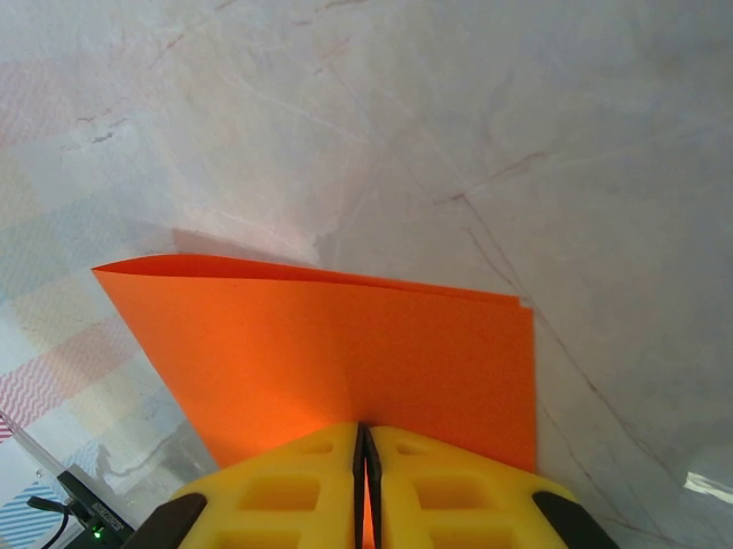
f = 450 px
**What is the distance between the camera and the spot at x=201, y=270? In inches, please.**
3.6 in or so.

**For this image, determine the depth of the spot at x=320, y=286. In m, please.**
The camera is 0.074 m from the spot at x=320, y=286.

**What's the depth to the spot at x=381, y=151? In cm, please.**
5.7 cm or so.

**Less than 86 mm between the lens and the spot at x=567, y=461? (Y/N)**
Y.

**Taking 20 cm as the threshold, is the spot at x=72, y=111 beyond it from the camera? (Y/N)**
N.

